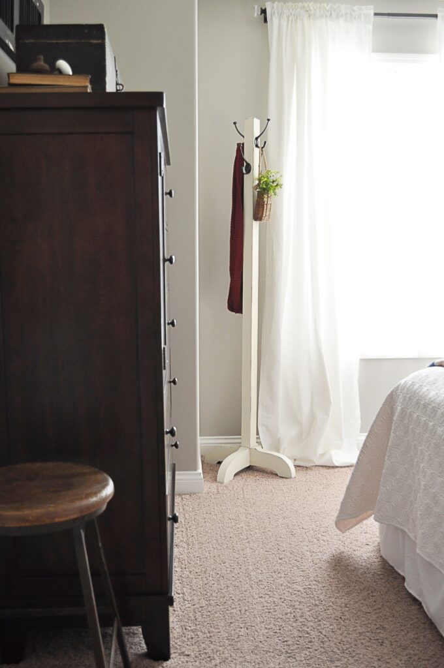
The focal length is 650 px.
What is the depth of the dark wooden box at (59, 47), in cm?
180.5
